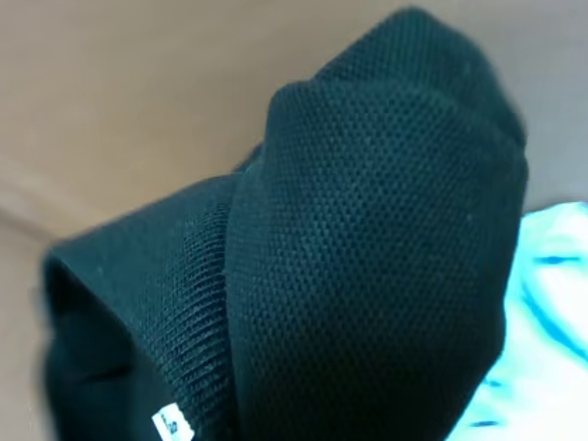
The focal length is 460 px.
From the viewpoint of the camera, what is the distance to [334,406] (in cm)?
6.2

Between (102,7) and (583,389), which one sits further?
(583,389)

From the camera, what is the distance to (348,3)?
0.527ft

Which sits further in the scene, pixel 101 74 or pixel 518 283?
pixel 518 283

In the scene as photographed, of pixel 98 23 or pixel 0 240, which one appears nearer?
pixel 98 23

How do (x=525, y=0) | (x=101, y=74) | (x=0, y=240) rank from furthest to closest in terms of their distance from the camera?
(x=0, y=240), (x=101, y=74), (x=525, y=0)

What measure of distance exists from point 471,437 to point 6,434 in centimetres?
33.4

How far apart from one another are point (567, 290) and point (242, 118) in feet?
0.577

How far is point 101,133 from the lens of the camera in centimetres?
23.4

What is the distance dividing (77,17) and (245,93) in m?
0.070

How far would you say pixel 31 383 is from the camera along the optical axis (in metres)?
0.361

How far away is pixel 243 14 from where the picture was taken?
16.8 cm

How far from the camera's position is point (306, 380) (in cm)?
6.2

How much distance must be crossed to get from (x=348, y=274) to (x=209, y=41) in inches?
5.66

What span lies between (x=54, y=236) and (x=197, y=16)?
0.258 metres

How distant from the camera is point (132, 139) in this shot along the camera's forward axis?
23.6 cm

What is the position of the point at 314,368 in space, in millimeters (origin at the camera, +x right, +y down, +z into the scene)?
(3, 20, 62)

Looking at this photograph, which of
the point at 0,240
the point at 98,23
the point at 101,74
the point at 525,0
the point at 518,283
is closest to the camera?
the point at 525,0

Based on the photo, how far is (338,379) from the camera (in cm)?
6.2

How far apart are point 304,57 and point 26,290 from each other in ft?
1.017

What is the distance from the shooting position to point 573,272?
0.731 feet

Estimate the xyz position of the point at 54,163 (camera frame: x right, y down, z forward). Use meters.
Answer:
(-0.137, -0.033, 0.264)

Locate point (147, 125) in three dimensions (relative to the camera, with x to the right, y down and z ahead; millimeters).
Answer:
(-71, -46, 225)
